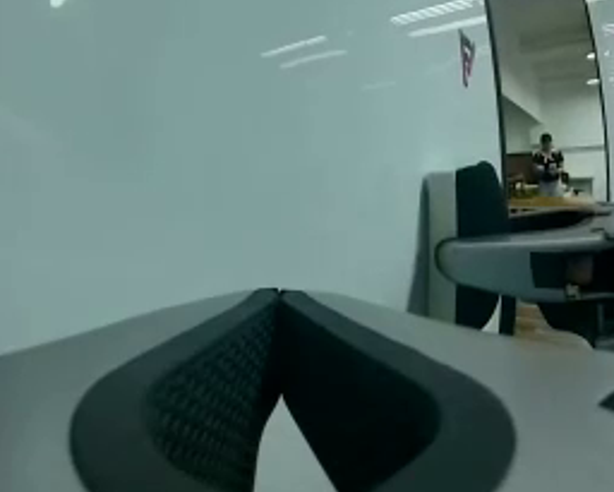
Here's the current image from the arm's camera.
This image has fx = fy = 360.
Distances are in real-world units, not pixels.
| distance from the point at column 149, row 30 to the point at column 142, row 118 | 2.5 centimetres. |
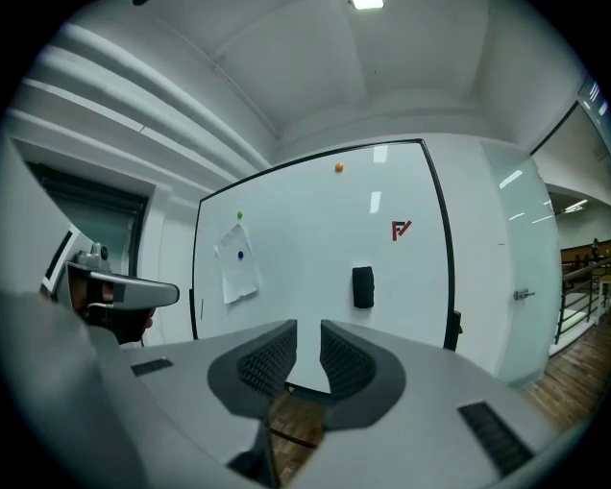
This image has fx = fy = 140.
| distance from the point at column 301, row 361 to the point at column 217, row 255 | 60.5 centimetres. |
